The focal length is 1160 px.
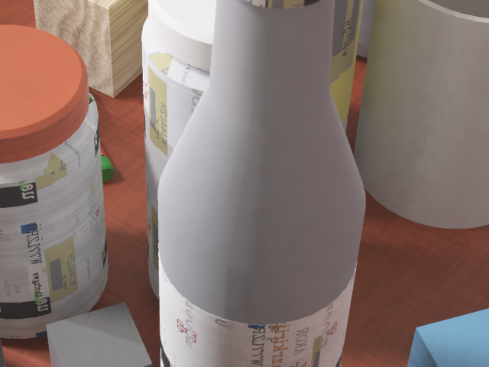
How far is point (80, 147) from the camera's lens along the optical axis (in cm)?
41.1

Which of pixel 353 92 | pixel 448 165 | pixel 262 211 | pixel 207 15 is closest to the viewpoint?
pixel 262 211

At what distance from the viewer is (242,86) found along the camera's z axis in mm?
289

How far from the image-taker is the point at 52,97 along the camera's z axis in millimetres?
400

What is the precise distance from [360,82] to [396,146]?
0.095 m

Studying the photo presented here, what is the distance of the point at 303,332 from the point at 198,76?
0.312ft

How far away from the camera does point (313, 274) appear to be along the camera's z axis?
12.58 inches

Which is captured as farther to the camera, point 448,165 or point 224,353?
point 448,165

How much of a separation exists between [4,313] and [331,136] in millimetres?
192

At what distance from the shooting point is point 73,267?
44.3 centimetres

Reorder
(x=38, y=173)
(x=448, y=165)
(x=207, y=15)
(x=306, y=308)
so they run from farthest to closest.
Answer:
(x=448, y=165)
(x=38, y=173)
(x=207, y=15)
(x=306, y=308)

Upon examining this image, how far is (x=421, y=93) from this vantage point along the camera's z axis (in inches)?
18.60

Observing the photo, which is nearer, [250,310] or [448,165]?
[250,310]

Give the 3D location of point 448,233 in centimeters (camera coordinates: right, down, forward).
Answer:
(9.1, 2.2, 51.6)

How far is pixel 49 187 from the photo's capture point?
0.407 m

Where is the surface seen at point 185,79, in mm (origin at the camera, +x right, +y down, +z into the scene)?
(-19, -34, 381)

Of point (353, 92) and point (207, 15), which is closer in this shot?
point (207, 15)

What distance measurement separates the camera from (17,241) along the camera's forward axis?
0.419 metres

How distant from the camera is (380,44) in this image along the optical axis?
0.482 m

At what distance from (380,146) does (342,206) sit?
196mm

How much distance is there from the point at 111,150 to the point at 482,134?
17.4 centimetres

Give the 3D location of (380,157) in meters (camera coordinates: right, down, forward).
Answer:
(0.060, -0.012, 0.512)

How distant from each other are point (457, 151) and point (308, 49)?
0.713ft
